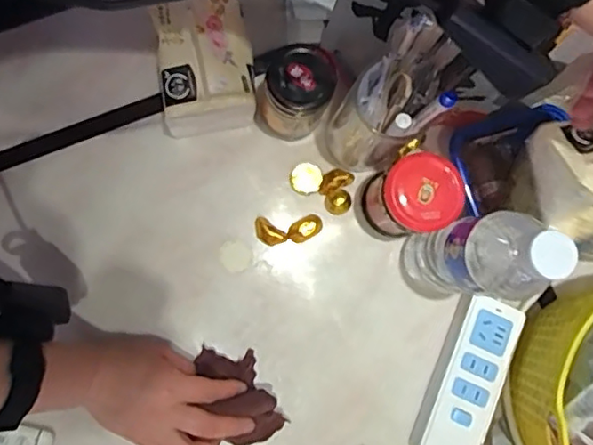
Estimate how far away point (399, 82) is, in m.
0.462
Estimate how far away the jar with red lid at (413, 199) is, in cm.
53.4
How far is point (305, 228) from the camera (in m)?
0.564
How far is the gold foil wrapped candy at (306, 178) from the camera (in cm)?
59.0
